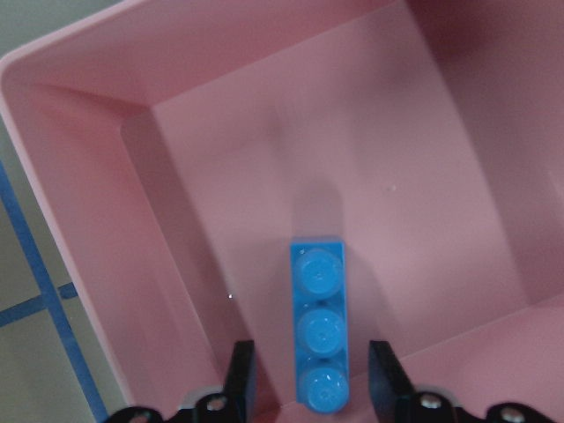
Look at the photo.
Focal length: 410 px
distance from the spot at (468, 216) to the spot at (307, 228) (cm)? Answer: 10.7 centimetres
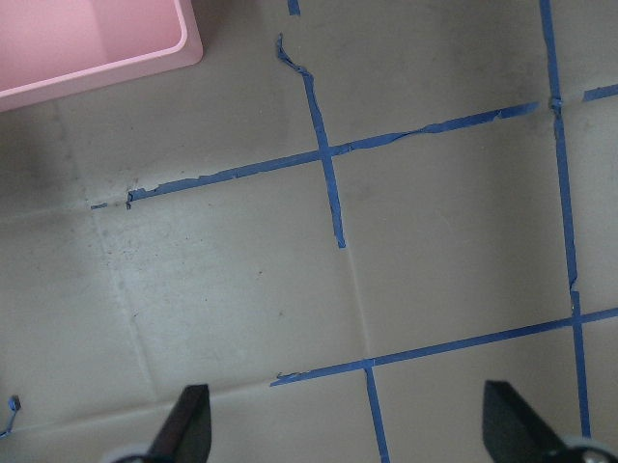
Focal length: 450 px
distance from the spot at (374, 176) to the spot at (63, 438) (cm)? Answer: 47.3 centimetres
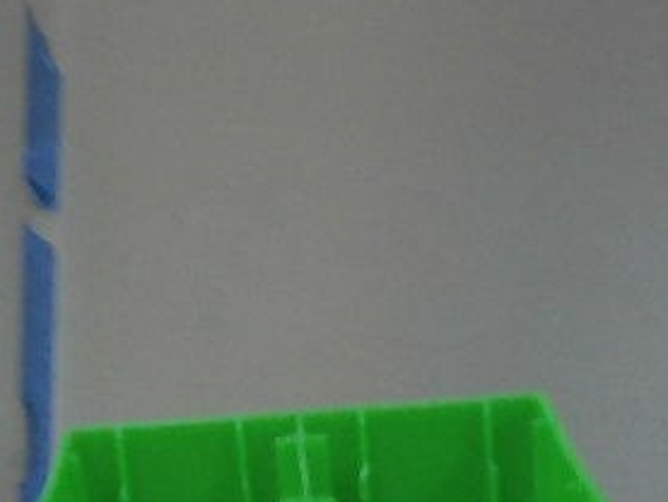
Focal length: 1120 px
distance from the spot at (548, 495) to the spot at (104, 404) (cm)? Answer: 20.5 centimetres
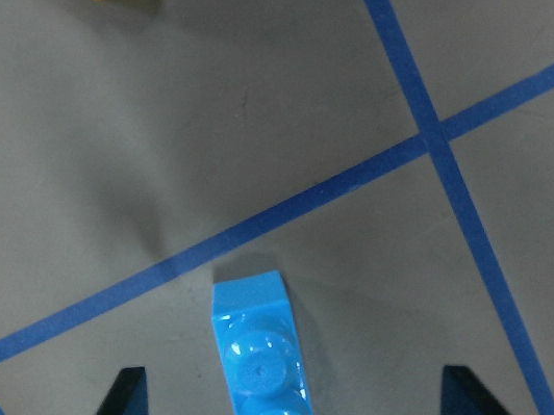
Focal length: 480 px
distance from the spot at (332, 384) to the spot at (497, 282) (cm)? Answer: 9.1 centimetres
